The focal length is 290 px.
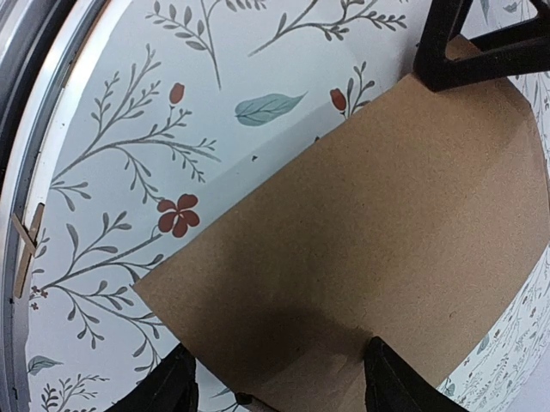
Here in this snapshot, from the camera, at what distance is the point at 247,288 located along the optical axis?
0.088m

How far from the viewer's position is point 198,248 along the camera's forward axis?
90 millimetres

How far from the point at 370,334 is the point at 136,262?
97mm

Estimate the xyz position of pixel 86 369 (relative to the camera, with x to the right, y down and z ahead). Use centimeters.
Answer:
(-10.0, 8.7, 11.5)

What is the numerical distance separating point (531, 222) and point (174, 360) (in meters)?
0.165

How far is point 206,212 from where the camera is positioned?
11.9 cm

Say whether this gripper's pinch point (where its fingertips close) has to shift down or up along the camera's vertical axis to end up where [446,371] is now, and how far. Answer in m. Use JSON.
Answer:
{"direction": "down", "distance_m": 0.030}

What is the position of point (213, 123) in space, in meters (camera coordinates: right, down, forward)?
(-0.025, -0.032, 0.112)

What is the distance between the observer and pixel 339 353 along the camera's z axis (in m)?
0.090

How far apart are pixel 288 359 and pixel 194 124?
3.64 inches

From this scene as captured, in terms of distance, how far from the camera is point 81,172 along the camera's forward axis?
10.0cm

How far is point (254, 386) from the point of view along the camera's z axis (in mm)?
84

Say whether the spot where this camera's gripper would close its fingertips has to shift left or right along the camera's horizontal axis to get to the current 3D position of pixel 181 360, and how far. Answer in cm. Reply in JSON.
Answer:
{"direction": "left", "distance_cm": 3.1}

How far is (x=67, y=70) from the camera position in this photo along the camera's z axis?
104 millimetres

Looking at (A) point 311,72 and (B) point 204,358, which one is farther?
(A) point 311,72

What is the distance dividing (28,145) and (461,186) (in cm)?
19.1

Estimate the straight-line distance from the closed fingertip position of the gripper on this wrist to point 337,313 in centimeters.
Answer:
2.6

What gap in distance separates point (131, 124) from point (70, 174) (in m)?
0.033

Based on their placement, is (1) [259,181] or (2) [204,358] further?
(1) [259,181]

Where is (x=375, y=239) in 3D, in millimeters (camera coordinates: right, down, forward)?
(32, 11, 91)

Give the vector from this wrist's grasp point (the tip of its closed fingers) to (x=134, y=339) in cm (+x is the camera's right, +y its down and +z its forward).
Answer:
(-7.0, 1.2, 2.6)

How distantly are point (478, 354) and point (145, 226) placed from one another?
31.4 cm

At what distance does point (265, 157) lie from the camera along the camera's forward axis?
121 mm

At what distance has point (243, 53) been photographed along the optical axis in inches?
4.31

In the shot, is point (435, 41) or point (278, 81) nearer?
point (435, 41)
